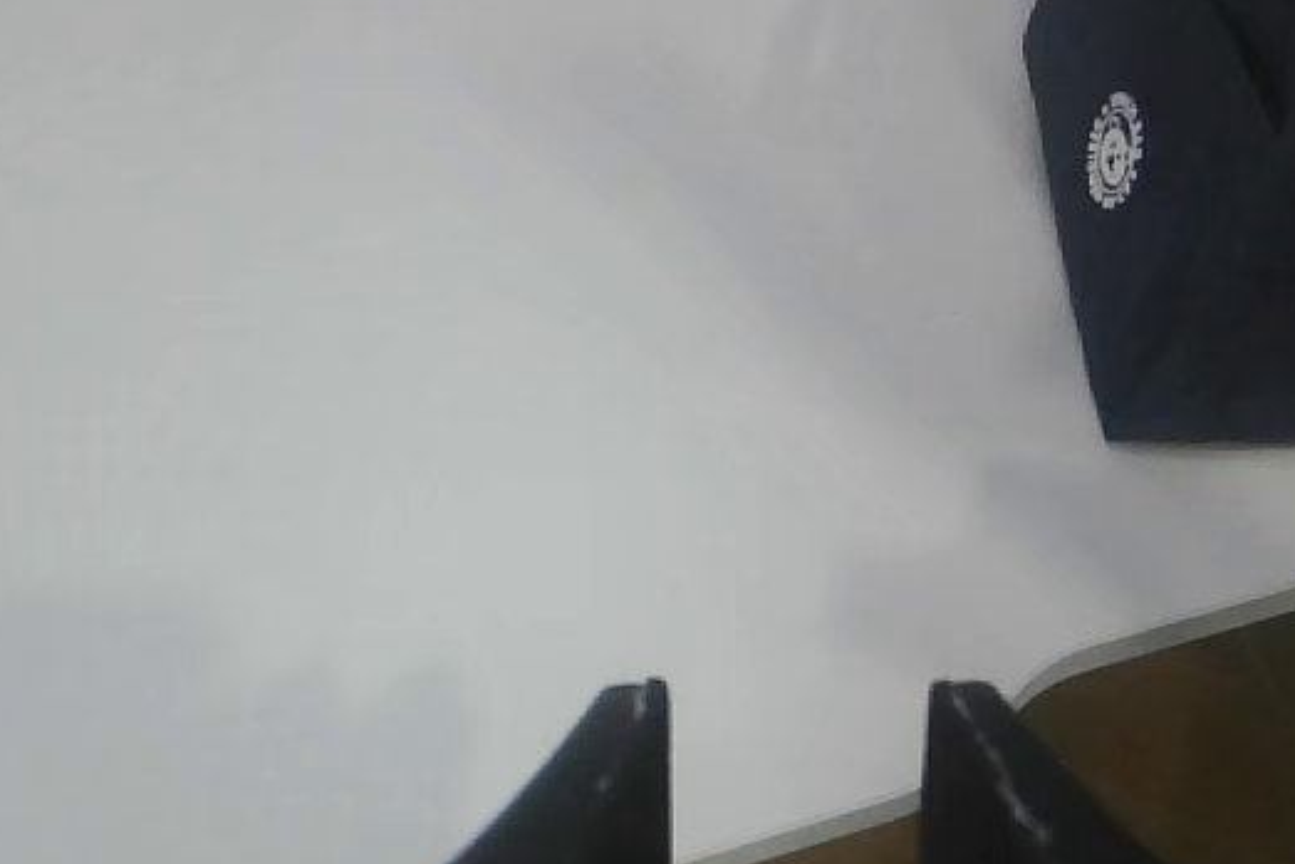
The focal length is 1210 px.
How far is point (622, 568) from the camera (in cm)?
36.0
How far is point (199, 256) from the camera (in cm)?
44.3
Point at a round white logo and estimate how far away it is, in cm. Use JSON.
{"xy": [1117, 129], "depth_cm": 36.1}
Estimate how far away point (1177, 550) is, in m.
0.357
